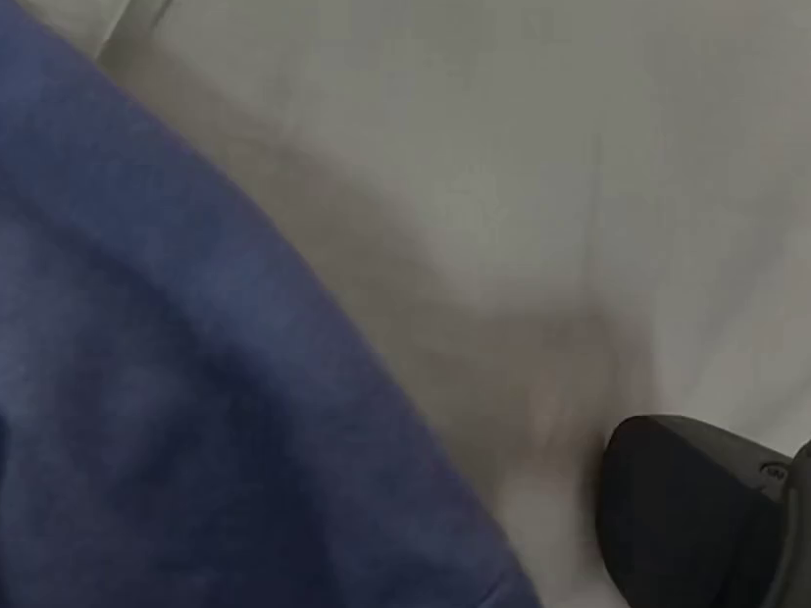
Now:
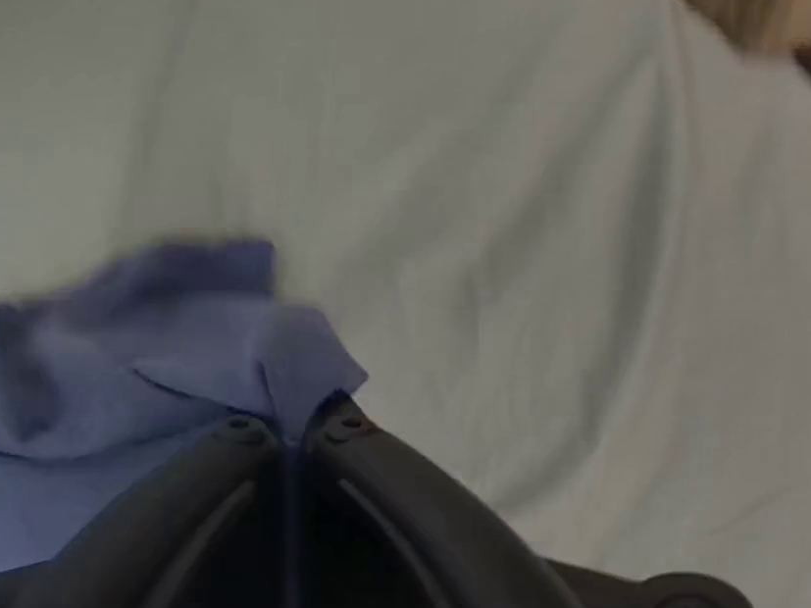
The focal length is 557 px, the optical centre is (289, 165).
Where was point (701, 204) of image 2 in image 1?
out of view
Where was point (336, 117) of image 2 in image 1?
[649, 124]
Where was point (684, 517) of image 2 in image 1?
out of view
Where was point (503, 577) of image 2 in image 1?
on the gripper
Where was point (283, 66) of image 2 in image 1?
out of view
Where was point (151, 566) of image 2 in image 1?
on the gripper
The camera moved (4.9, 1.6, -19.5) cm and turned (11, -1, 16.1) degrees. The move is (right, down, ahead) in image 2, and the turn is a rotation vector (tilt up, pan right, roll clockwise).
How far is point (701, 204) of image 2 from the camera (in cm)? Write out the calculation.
Match in image 1: out of view, so can't triangulate
Depth ~ 22.6 cm
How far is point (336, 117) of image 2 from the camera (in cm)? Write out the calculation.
Match in image 1: (649, 124)
Lens distortion: too large to triangulate
Depth ~ 29.6 cm
